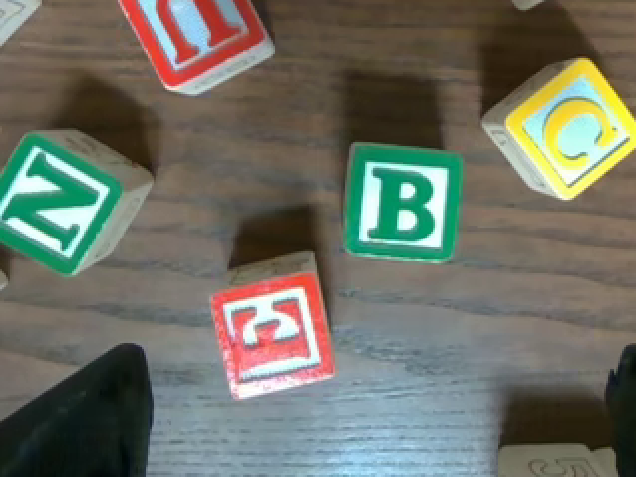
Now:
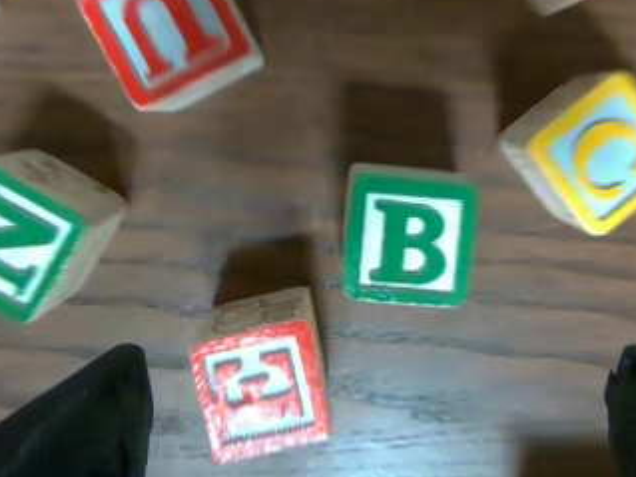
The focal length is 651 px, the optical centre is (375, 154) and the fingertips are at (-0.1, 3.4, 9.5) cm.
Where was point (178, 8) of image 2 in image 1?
[203, 2]
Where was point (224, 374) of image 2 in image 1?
[241, 320]
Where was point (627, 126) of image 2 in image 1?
[590, 104]
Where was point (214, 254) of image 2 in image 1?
[229, 223]
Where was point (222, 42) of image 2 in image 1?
[241, 32]
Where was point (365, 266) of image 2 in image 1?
[364, 226]
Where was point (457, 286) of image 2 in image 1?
[444, 243]
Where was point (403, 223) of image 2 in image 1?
[397, 188]
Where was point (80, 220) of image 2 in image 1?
[117, 184]
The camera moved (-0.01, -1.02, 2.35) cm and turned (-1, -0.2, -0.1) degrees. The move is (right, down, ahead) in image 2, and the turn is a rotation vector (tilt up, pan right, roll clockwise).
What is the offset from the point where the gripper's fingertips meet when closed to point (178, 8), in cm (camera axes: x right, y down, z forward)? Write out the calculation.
In image 1: (203, 2)
Lens distortion: small
Corrected for the turn = (203, 2) rotated by (1, 0.2, 0.1) degrees = (205, -10)
Shift in x = 205 - 178 = 27 px
Pixels from centre = 205 - 375 = -170 px
Depth = (focal length * move right - pixels from centre * move ahead) / shift = (651 * (-0.01) - (-170) * 2.35) / 27 = (-6.51 - (-399.5)) / 27 = 392.99 / 27 = 14.6 cm
Right of the camera = (x - centre x) * depth / focal length = (178 - 375) * 14.6 / 651 = -4.4 cm
Down from the camera = (y - centre y) * depth / focal length = (8 - 154) * 14.6 / 651 = -3.3 cm
Offset = (right, down, depth) - fingertips = (-4.4, -3.3, 14.6) - (-0.1, 3.4, 9.5) = (-4.3, -6.7, 5.1) cm
Between the fingers? no
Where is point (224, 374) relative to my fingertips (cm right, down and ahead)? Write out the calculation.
In image 1: (241, 320)
Lens distortion: small
Corrected for the turn = (241, 320) rotated by (1, 0.2, 0.1) degrees = (244, 308)
Shift in y = 308 - 374 = -66 px
Pixels from centre = 308 - 154 = 154 px
Depth = (focal length * move down - pixels from centre * move ahead) / shift = (651 * (-1.02) - 154 * 2.35) / (-66) = (-664.02 - 361.9) / (-66) = -1025.92 / (-66) = 15.5 cm
Right of the camera = (x - centre x) * depth / focal length = (224 - 375) * 15.5 / 651 = -3.6 cm
Down from the camera = (y - centre y) * depth / focal length = (374 - 154) * 15.5 / 651 = 5.2 cm
Offset = (right, down, depth) - fingertips = (-3.6, 5.2, 15.5) - (-0.1, 3.4, 9.5) = (-3.5, 1.8, 6.0) cm
Between the fingers? no
